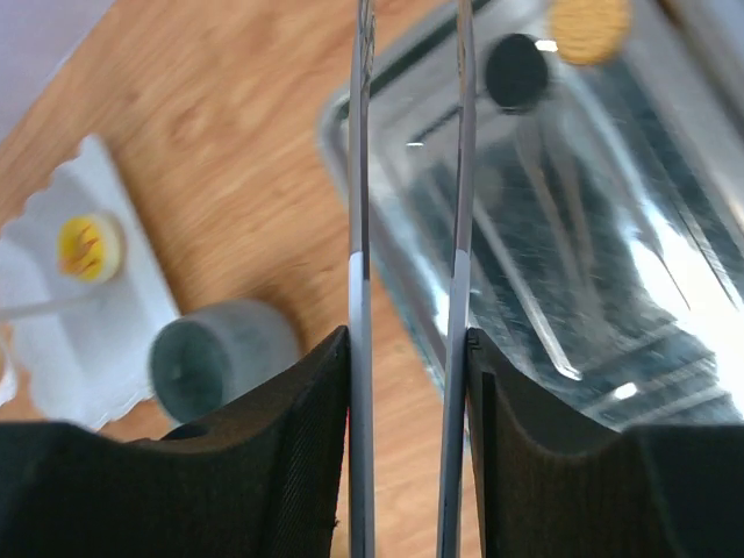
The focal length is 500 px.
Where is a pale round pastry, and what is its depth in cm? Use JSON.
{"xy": [588, 22], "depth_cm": 30.3}
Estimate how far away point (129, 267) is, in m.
0.48
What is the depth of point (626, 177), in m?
0.31
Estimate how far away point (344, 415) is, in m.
0.12
